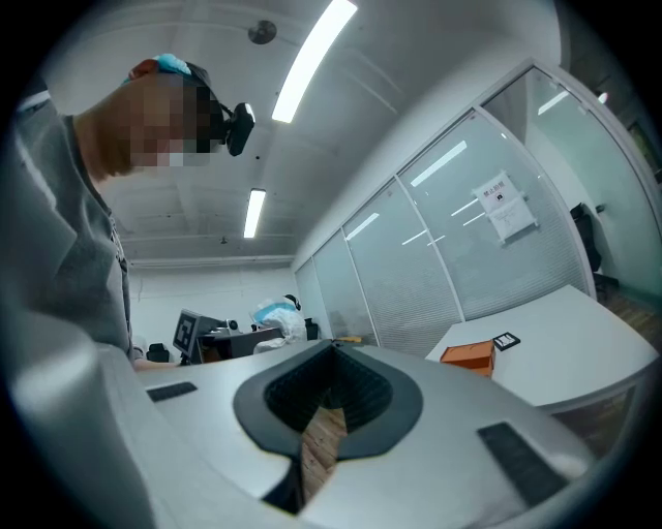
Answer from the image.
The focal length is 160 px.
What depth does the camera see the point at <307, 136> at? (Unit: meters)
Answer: about 2.08 metres
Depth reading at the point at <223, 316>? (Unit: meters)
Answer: about 3.02 metres
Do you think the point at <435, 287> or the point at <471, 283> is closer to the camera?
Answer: the point at <471, 283>
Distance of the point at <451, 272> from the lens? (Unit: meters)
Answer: about 1.19 metres
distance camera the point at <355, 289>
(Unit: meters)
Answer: about 2.23 metres
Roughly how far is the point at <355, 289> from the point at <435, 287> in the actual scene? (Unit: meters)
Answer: about 1.14 metres
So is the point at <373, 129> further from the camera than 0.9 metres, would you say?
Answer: yes
